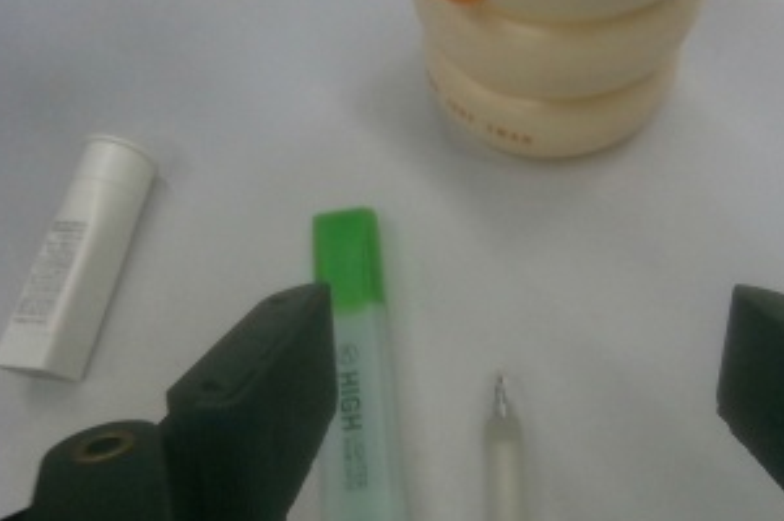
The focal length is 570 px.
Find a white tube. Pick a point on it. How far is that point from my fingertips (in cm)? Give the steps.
Where the fingertips would meet: at (520, 322), depth: about 11.2 cm
White tube: at (45, 350), depth: about 18.0 cm
Ahead = object depth - fingertip depth = 18.0 - 11.2 = 6.8 cm
Right of the fingertips: about -14.7 cm
Down from the fingertips: about 1.4 cm
Distance = sqrt(ahead^2 + right^2 + down^2) = sqrt(6.8^2 + (-14.7)^2 + 1.4^2) = 16.3 cm
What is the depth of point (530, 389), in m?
0.19
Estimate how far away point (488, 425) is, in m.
0.18
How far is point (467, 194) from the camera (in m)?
0.22
